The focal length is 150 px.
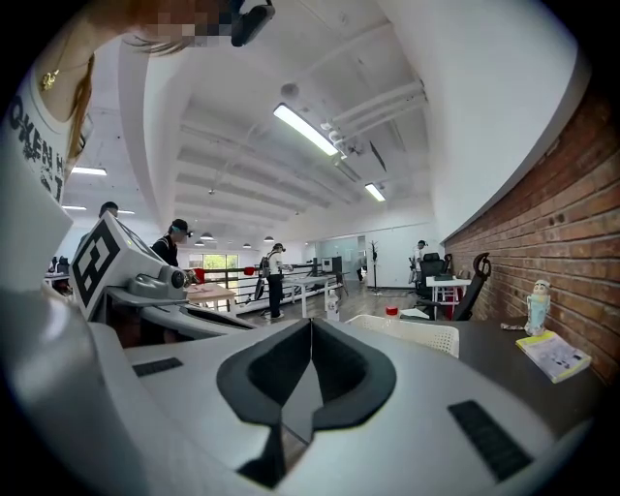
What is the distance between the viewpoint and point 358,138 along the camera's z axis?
2.211 meters

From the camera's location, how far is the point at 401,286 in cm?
435.2

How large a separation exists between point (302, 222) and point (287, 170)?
366.6cm

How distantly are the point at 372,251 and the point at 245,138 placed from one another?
4957 millimetres

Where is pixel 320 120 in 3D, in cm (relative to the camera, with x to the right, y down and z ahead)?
(12.1, -192.9, 180.6)

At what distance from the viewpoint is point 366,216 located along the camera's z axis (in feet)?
17.463

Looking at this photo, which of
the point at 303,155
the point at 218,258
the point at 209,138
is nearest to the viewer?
the point at 209,138

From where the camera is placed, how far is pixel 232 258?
18.352 ft

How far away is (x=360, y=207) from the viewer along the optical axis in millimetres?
5468

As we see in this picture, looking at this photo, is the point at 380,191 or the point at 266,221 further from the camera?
the point at 266,221

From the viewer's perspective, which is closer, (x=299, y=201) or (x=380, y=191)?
(x=380, y=191)

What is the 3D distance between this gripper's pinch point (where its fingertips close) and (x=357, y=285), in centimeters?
586.6

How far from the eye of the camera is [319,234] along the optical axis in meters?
6.452

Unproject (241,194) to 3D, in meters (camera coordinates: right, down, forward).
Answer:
(-2.465, -1.854, 4.643)

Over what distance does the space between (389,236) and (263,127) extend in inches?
189.03

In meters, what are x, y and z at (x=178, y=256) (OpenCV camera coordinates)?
(-5.428, 0.368, 4.703)

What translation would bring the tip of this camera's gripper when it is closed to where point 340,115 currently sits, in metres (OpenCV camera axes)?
(0.346, -1.634, 1.277)

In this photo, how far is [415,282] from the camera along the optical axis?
8.575ft

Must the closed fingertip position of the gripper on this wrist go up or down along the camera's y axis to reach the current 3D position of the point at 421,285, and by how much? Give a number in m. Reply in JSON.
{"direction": "down", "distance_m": 0.703}

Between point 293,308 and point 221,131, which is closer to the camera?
point 221,131

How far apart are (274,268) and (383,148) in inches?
129.03

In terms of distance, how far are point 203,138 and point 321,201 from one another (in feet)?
15.174

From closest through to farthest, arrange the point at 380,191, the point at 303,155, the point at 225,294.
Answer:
1. the point at 225,294
2. the point at 303,155
3. the point at 380,191

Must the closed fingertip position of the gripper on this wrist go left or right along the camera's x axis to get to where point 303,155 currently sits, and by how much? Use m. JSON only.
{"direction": "left", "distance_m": 0.188}

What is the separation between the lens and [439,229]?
307.5 centimetres

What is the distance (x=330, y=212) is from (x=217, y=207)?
15.477ft

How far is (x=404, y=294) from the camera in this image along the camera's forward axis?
3.763 m
